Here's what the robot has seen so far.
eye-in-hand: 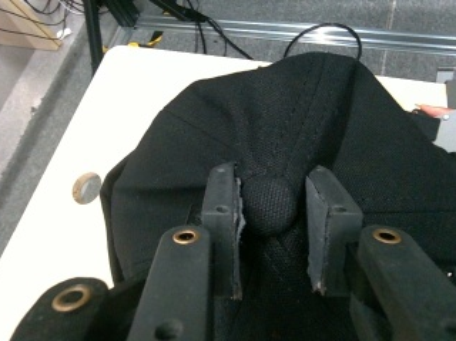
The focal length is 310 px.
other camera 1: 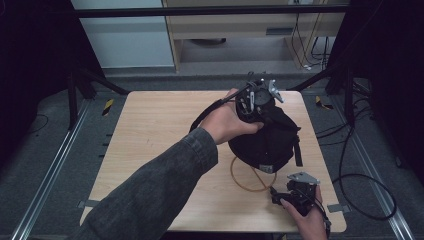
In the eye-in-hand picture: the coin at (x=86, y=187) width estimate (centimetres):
4.7
